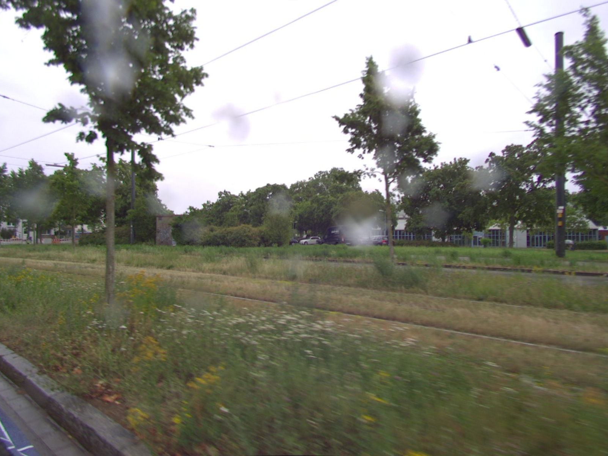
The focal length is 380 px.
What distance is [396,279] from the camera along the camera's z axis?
37.0 ft

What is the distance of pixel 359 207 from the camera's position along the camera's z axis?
182 ft

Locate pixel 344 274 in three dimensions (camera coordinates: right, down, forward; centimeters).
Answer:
(138, 156, 1300)

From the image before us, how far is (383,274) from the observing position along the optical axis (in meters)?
11.2

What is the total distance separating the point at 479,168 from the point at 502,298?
31.0 m

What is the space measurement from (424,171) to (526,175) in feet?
80.0

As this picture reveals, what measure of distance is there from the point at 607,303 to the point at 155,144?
8977mm

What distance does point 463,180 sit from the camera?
133ft

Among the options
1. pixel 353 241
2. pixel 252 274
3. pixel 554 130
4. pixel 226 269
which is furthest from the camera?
pixel 353 241

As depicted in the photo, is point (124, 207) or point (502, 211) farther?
point (124, 207)

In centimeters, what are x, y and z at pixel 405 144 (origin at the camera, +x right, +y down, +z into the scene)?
(355, -285, 1334)

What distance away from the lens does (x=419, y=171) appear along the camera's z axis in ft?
41.5

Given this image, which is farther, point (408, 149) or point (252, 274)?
point (252, 274)

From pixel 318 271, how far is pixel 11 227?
284 feet

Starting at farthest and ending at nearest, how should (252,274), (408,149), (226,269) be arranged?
(226,269) → (252,274) → (408,149)

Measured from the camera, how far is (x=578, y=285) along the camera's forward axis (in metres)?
9.61

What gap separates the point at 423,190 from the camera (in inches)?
1654

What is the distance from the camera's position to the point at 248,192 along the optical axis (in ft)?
178

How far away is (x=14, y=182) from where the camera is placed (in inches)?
1135

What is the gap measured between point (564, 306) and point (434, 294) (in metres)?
2.73

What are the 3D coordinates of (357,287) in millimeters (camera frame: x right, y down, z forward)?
(1538, 1637, 10864)

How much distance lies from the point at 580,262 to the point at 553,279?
320 inches

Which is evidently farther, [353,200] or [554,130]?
[353,200]
